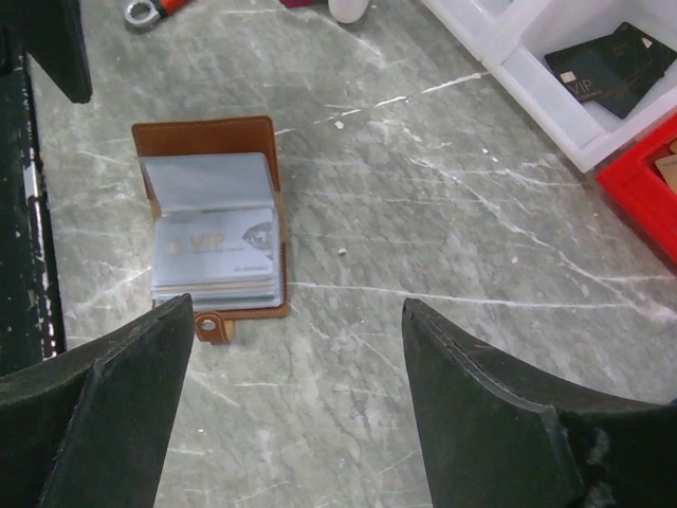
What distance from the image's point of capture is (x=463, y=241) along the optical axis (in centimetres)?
36.1

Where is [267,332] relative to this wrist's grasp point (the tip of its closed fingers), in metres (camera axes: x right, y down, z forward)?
(-0.040, 0.041, 0.192)

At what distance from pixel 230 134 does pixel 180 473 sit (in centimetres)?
24.0

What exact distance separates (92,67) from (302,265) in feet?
0.900

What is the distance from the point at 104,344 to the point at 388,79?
1.182 feet

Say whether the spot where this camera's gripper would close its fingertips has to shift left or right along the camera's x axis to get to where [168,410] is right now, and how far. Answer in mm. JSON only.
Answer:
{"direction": "left", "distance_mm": 33}

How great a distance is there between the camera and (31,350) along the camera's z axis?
1.103 feet

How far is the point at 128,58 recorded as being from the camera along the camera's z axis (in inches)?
16.16

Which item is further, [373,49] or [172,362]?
[373,49]

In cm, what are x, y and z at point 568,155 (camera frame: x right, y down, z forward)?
(17.2, -7.4, 35.2)

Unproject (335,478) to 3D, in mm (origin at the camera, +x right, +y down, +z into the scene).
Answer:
(-2, 154, 314)

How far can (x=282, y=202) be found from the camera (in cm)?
35.7

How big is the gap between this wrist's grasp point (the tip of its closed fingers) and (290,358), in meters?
0.197

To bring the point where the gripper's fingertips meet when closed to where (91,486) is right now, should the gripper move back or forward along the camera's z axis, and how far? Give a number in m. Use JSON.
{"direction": "back", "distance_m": 0.068}

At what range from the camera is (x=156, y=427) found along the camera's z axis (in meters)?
0.114

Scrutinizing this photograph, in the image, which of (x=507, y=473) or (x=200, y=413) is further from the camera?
(x=200, y=413)

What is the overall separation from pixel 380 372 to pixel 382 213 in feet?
0.401

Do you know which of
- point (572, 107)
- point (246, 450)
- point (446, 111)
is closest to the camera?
point (246, 450)

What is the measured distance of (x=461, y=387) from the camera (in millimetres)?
92

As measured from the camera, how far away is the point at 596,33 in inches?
16.11

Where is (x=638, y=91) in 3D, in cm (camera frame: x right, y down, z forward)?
(24.9, -13.5, 39.3)

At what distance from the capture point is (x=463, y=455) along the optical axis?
3.57 inches

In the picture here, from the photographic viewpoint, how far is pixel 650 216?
0.332m

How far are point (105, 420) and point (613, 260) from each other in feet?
1.216

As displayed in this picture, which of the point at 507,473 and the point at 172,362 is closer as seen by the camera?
the point at 507,473

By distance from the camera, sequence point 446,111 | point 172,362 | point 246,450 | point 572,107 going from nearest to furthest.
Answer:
point 172,362 < point 246,450 < point 572,107 < point 446,111

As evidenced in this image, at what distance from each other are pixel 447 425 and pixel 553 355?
0.892ft
